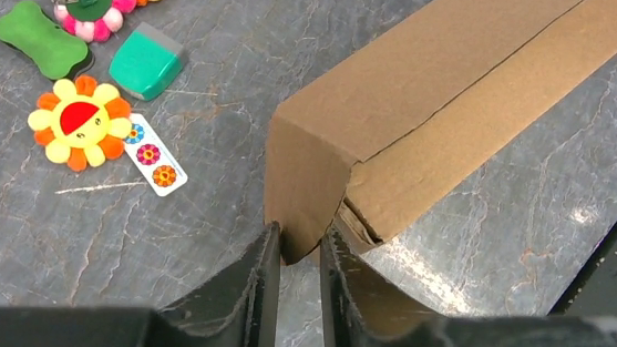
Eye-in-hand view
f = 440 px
State whether the flower toy near <80, 123> appears to the left or right of the gripper in the photo.
Left

In the wrist camera image, does the flower toy near <80, 123> need to be moved right or left to be at the box near <380, 138>?
Right

Should the gripper translate right or left in the image frame to increase separation from the flower sticker strip near <158, 167>?
Right

To reach the green highlighter near <146, 63> in this image, which way should the flower toy near <80, 123> go vertically?
Up

From the viewpoint of the camera, is the green highlighter near <146, 63> to the right or left of the box near <380, 138>?
Left

Is the green highlighter near <146, 63> down or up from the box near <380, 138> as it appears in the image?
Up

In this photo, would you say the flower sticker strip near <158, 167> is down or up from the green highlighter near <146, 63>?
Down

